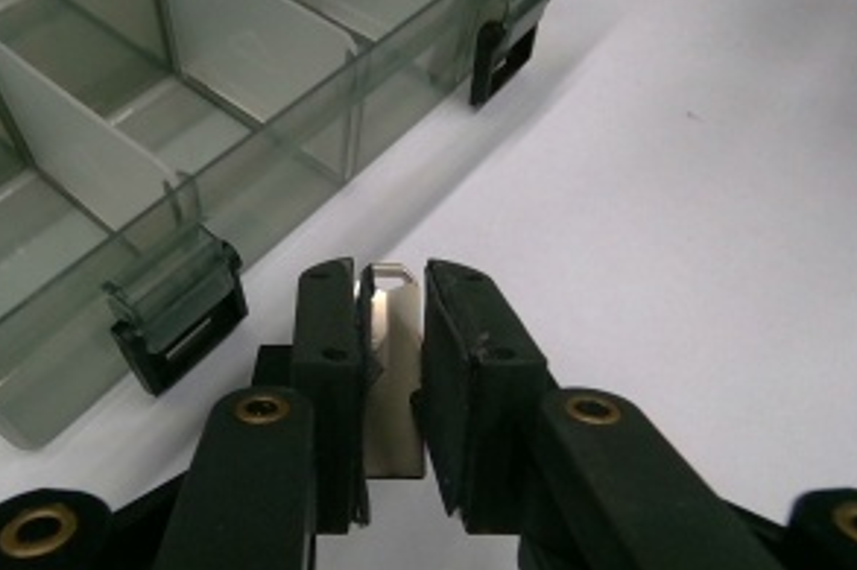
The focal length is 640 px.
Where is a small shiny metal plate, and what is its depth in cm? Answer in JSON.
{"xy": [393, 384], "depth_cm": 9.5}
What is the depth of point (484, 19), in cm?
16.0
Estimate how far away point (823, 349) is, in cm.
14.7
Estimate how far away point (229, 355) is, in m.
0.139
